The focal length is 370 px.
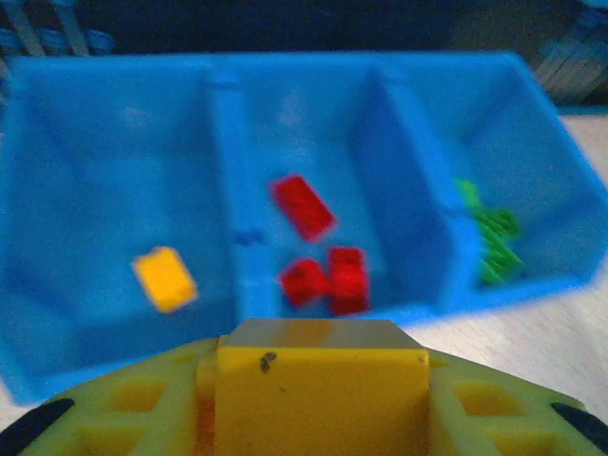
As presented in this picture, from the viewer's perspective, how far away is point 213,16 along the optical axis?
1.102 feet

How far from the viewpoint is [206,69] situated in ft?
0.98

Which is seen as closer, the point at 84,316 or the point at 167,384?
the point at 167,384

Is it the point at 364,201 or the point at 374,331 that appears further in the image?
the point at 364,201

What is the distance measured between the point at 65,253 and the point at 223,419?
0.29 m

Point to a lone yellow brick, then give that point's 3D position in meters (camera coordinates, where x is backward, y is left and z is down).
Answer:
(165, 277), at (-0.291, 0.109, 0.040)

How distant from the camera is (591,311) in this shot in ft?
1.26

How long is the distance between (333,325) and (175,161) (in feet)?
1.11

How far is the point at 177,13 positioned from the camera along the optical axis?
328 millimetres

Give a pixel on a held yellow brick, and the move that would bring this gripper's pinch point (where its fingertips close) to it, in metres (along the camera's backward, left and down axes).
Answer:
(322, 386), offset (0.029, -0.002, -0.007)

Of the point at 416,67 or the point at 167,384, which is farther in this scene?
the point at 416,67

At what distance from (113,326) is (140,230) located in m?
0.09

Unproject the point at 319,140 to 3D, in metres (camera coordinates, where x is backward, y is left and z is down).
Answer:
(-0.401, -0.017, -0.095)

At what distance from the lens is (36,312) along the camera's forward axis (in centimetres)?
24.0

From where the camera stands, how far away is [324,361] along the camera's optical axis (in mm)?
64

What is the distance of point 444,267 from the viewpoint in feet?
0.88

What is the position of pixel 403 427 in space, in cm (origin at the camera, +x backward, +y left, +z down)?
(-6.6, -1.8, 3.6)

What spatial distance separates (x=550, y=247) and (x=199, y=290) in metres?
0.33

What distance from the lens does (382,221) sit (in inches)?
14.27
